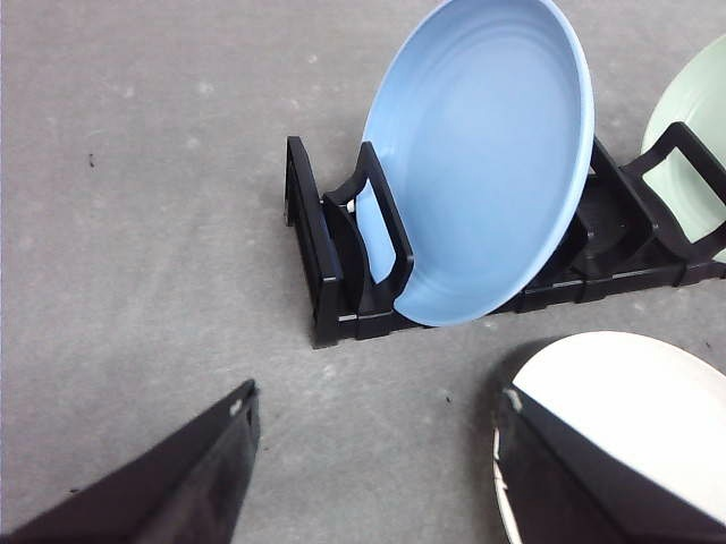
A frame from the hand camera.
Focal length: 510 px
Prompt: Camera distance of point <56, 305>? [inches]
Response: 13.2 in

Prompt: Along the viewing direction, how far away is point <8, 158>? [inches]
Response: 15.8 in

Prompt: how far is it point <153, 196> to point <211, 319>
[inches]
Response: 4.8 in

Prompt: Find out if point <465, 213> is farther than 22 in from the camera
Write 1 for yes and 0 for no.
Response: 0

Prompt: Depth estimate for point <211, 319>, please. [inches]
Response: 13.7 in

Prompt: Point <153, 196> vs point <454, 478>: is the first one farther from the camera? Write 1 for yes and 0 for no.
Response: 1

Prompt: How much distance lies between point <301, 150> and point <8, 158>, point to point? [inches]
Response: 9.5 in

